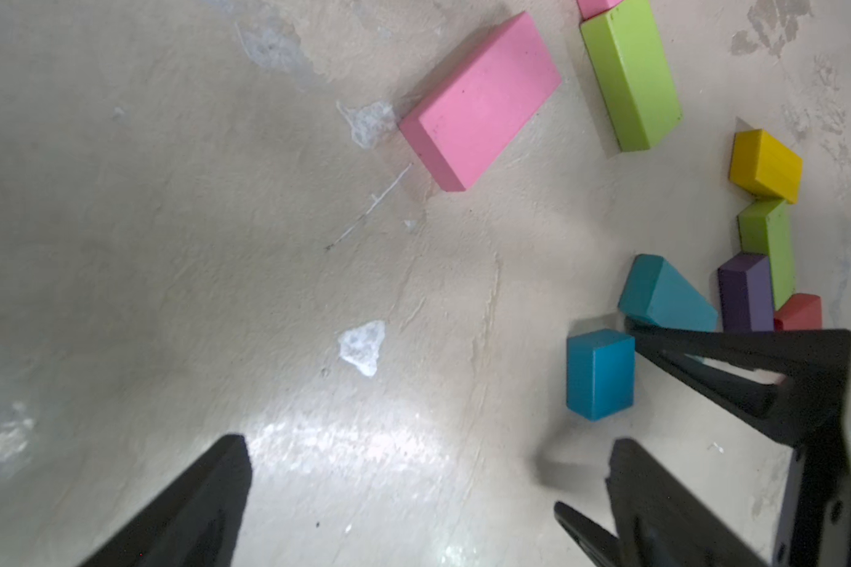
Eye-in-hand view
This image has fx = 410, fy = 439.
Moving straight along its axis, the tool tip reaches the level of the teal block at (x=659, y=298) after 3.7 inches.
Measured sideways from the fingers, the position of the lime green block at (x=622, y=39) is 3.1 inches right.
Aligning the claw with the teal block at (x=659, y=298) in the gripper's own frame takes 4.1 inches right and 1.1 inches down.
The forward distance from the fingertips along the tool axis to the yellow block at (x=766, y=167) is 6.5 inches.
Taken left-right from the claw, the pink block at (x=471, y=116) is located 0.5 inches right.
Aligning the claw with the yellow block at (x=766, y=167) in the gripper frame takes 7.6 inches right and 0.3 inches up.
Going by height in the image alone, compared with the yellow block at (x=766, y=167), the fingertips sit lower.
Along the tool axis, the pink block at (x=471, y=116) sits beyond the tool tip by 2.9 inches.
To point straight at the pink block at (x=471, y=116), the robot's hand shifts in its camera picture up.
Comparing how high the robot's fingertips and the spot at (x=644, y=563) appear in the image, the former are higher.
